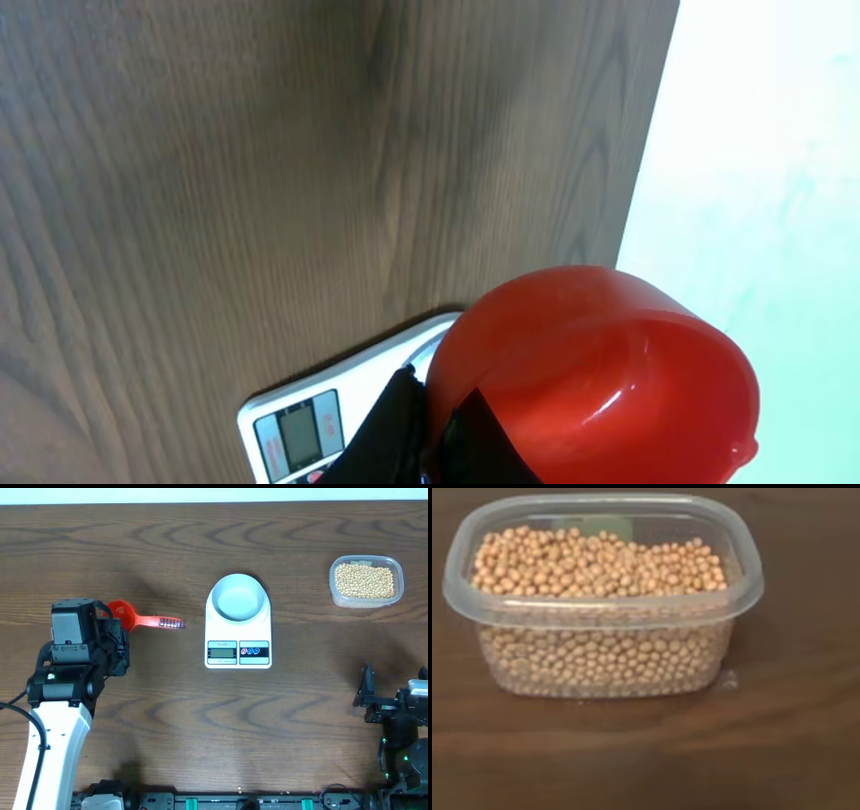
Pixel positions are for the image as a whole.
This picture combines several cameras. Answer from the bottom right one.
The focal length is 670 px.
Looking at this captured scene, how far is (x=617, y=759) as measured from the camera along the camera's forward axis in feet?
1.075

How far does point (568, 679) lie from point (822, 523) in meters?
0.277

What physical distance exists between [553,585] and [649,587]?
0.049 metres

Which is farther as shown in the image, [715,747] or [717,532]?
[717,532]

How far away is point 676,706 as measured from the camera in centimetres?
35.8

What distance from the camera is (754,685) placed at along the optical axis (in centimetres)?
37.2

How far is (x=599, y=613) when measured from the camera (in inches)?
11.93

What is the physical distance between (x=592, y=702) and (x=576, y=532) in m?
0.097

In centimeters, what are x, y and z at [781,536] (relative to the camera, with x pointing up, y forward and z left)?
(8.7, 50.5, -10.3)

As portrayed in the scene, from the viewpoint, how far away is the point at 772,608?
0.431m

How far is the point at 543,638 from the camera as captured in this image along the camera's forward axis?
1.051 feet

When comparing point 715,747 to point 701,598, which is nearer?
point 701,598

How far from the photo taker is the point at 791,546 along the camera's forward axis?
1.622ft

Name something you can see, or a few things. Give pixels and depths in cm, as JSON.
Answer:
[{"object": "tub", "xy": [606, 622], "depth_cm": 30.5}]

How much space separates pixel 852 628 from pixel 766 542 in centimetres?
11.4

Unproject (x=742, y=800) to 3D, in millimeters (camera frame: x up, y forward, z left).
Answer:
(-67, 311, -43)

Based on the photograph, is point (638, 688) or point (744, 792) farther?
point (638, 688)

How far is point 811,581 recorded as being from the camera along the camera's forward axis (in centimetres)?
45.6
